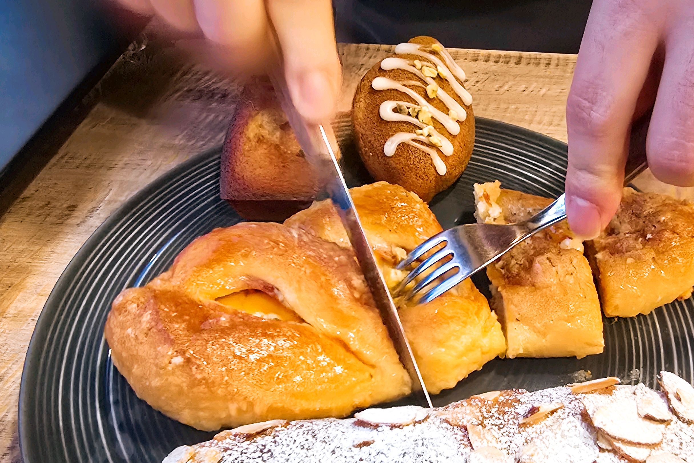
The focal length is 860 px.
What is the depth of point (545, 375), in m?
0.31
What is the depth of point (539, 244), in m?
0.33
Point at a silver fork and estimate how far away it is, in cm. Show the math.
Position in the image: (488, 239)
Opposite edges: (394, 295), (644, 149)
Span in pixels = √((644 - 394)² + (295 - 149)²) = 290 px
Physical span ≈ 10.8 cm
Distance from the camera = focal length · physical span / span in pixels = 860 · 10.8 / 290 = 32.0 cm
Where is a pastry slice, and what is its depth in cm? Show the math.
Position in the image: (434, 322)
Opposite edges: (353, 189), (479, 366)
Span in pixels = √((479 - 353)² + (366 - 189)²) = 217 px
Physical span ≈ 7.9 cm
Distance from the camera = focal length · physical span / span in pixels = 860 · 7.9 / 217 = 31.3 cm
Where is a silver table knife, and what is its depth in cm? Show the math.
Position in the image: (350, 221)
Opposite edges: (279, 70), (430, 407)
Span in pixels = √((430 - 279)² + (407 - 70)²) = 369 px
Physical span ≈ 12.6 cm
Distance from the camera = focal length · physical span / span in pixels = 860 · 12.6 / 369 = 29.4 cm
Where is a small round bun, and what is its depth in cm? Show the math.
Position in the image: (414, 119)
Opposite edges: (412, 38), (425, 200)
Span in pixels = √((425 - 412)² + (200 - 38)²) = 163 px
Physical span ≈ 6.9 cm
Distance from the camera = focal length · physical span / span in pixels = 860 · 6.9 / 163 = 36.4 cm
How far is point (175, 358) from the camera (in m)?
0.28
